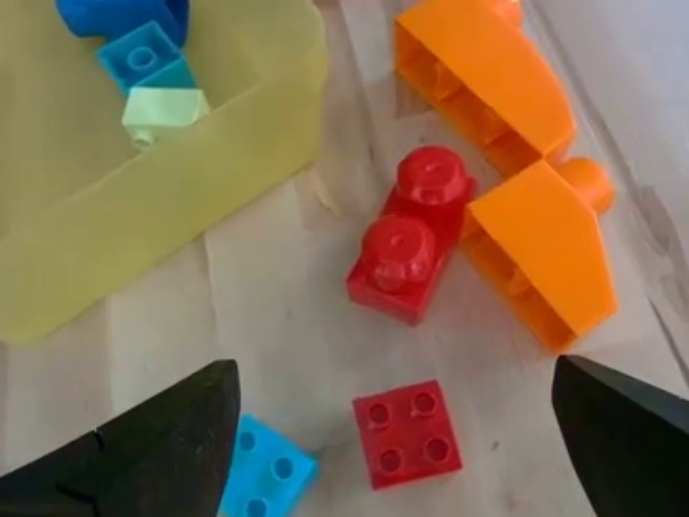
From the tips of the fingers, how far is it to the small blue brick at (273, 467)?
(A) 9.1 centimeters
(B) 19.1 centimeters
A

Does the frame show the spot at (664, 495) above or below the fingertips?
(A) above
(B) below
B

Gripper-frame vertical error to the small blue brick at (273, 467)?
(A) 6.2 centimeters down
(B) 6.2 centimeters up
A

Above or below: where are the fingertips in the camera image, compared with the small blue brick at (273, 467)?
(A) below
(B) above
B

